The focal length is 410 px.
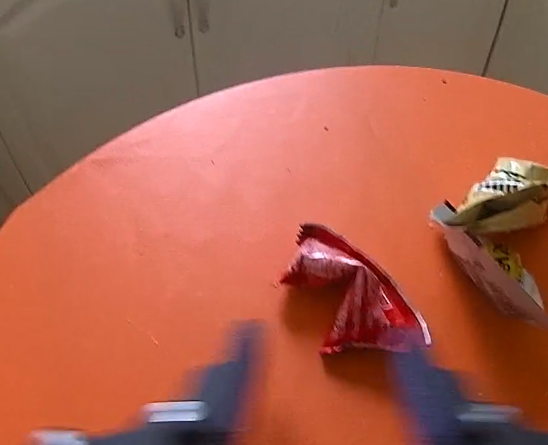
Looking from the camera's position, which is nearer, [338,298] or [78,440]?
[78,440]

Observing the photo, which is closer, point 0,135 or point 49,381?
point 49,381

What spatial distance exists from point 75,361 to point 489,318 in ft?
0.56

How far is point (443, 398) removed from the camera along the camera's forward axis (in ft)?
0.27

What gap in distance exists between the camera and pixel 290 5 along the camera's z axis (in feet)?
2.10

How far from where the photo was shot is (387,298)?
0.15 m

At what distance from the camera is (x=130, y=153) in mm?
229

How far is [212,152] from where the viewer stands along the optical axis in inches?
8.87

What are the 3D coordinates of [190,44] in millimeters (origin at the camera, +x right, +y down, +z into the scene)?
(-140, -286, 627)

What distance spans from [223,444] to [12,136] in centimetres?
70.2

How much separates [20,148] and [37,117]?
0.229 ft

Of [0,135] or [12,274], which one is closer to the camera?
[12,274]

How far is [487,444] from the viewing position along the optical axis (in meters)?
0.07

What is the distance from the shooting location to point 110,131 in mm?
680

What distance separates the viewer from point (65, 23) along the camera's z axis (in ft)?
1.68

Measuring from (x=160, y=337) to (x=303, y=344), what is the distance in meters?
0.06

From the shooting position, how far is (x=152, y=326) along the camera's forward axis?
16.0 cm

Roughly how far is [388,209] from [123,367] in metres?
0.14

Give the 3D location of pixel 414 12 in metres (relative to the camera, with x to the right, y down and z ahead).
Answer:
(0.270, -0.425, 0.733)

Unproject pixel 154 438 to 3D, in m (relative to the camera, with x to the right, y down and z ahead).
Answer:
(-0.025, 0.042, 0.073)

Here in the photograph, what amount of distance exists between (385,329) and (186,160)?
13.7 cm

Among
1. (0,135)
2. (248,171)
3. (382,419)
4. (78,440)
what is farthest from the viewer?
(0,135)

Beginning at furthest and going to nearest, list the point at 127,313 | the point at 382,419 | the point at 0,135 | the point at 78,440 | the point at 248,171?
the point at 0,135
the point at 248,171
the point at 127,313
the point at 382,419
the point at 78,440
